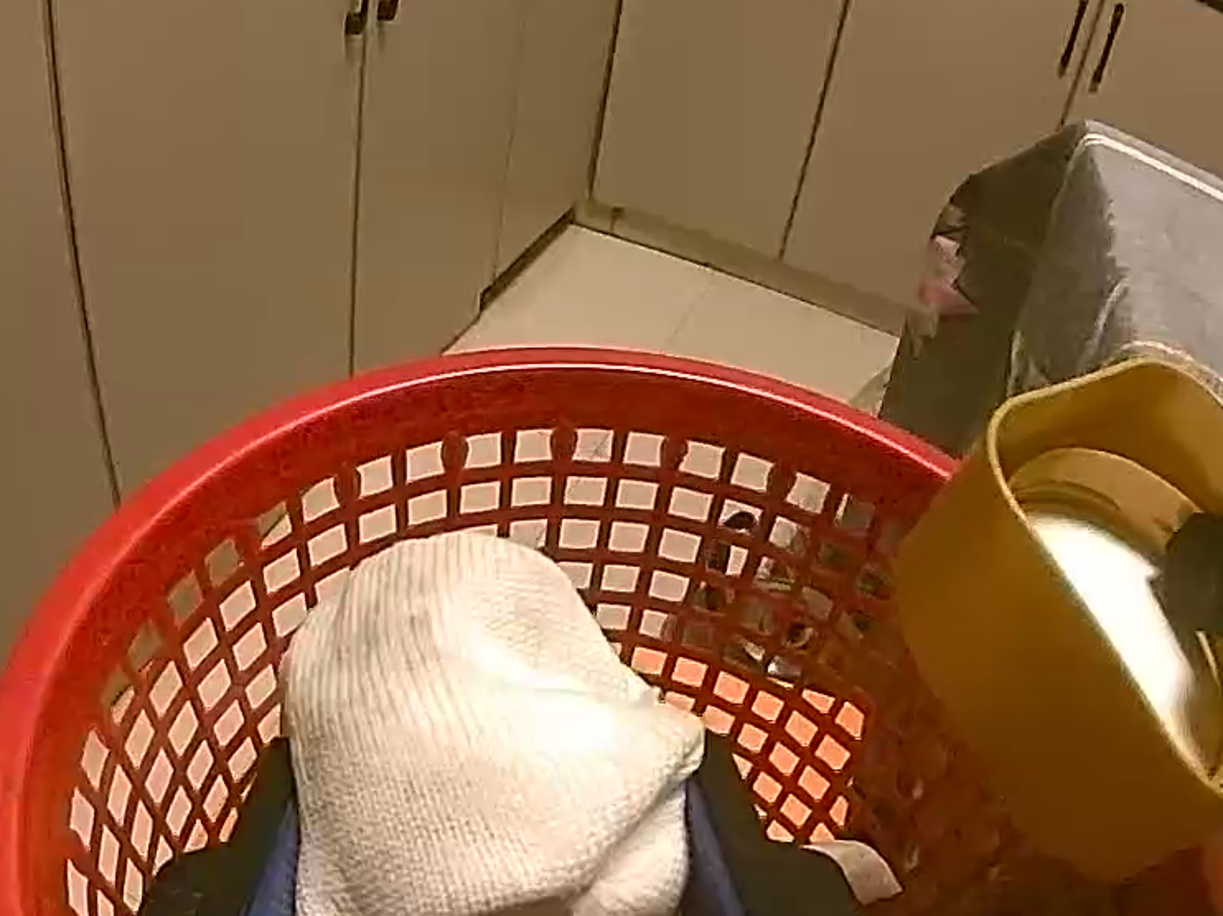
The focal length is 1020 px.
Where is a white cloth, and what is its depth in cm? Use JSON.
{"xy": [493, 845], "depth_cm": 9.0}
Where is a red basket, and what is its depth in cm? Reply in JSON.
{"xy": [732, 518], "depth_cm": 23.9}
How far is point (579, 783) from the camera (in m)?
0.095
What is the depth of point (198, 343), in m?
0.863
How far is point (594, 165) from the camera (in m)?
1.697
